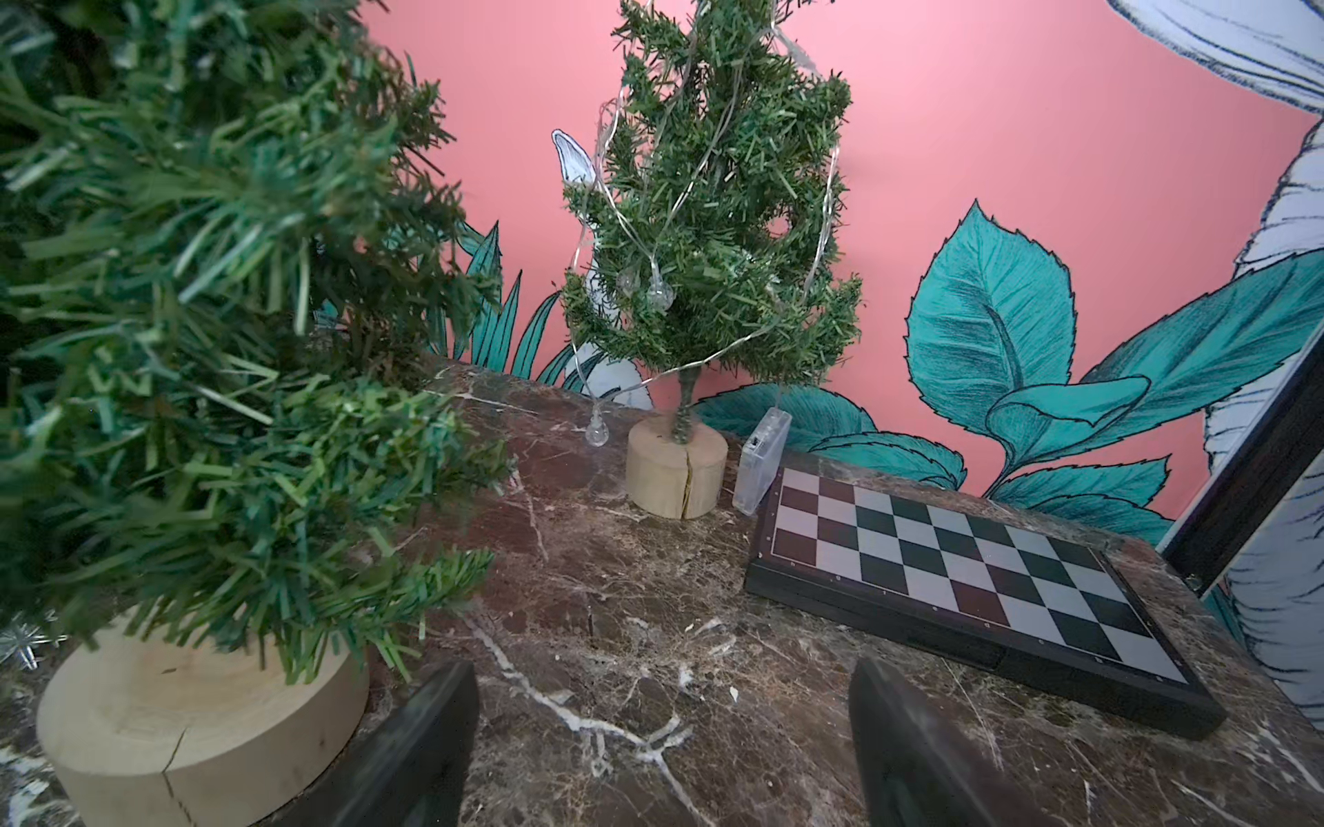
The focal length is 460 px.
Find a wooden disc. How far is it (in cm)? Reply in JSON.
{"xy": [673, 475], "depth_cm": 40.0}
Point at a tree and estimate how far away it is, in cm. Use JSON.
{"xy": [705, 216], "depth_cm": 31.0}
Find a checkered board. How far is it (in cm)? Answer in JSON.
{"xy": [958, 584], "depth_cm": 33.8}
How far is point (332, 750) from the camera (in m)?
0.228
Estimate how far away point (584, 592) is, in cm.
33.4
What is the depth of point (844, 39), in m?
0.436
